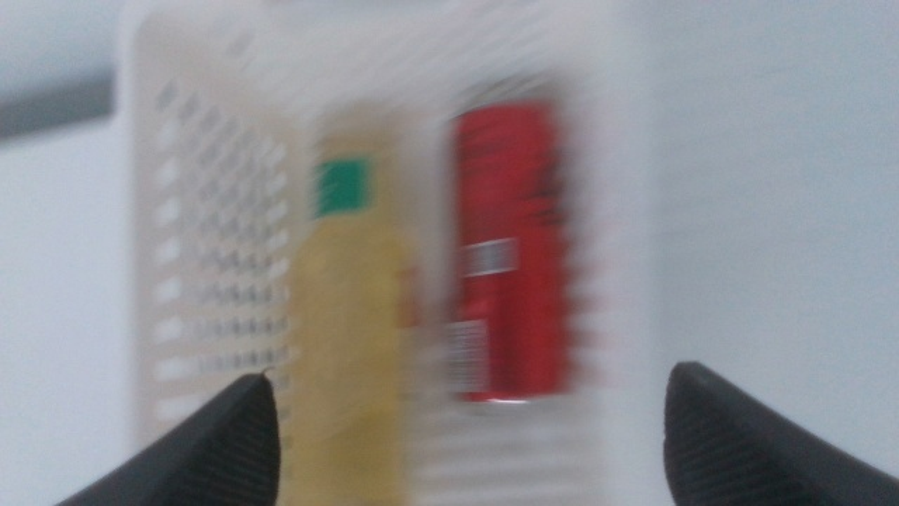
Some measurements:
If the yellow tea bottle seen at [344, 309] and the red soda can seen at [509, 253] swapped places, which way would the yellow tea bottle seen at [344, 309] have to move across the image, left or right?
right
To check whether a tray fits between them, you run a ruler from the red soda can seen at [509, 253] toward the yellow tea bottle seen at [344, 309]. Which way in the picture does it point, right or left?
left
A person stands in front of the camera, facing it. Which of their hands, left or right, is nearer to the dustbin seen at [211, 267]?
right
